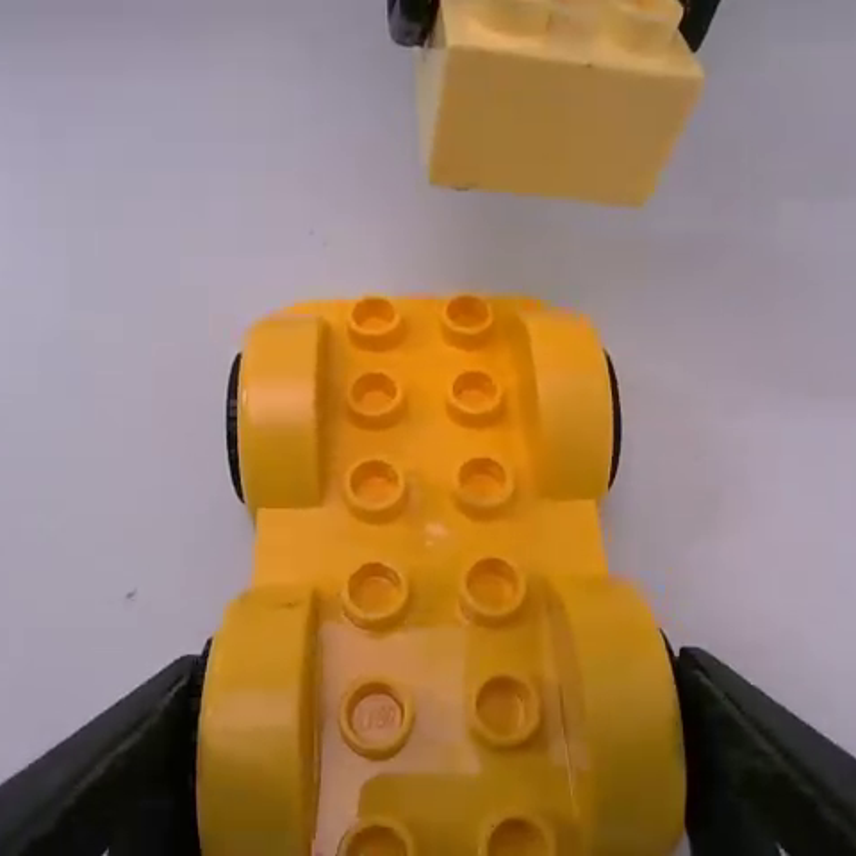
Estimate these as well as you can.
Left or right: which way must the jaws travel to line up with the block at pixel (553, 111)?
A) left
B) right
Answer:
B)
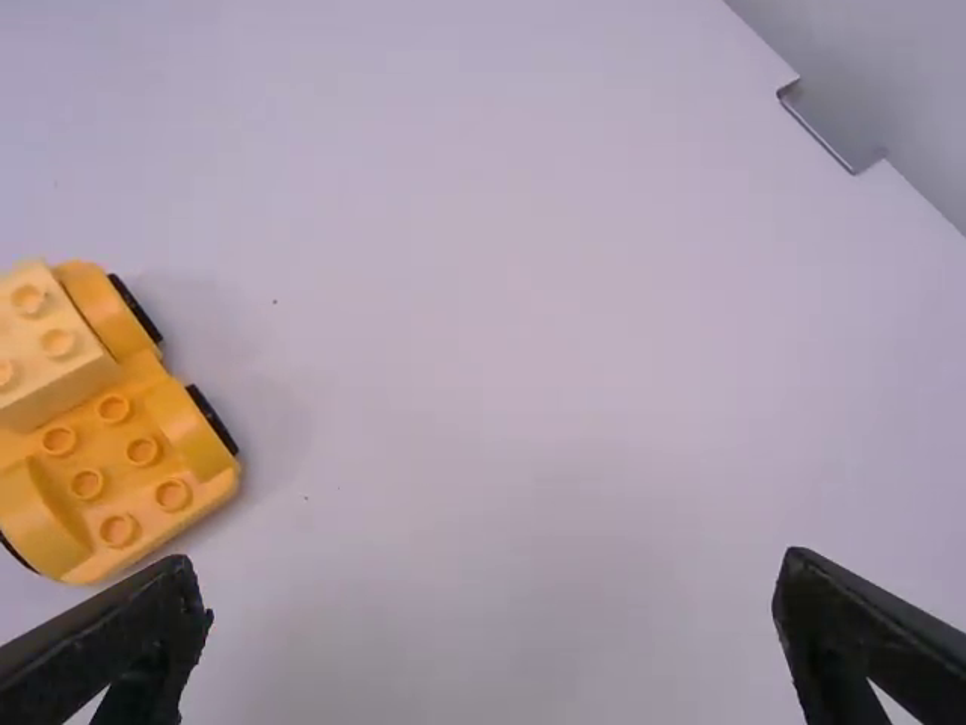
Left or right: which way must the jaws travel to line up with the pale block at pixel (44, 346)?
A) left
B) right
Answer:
A)
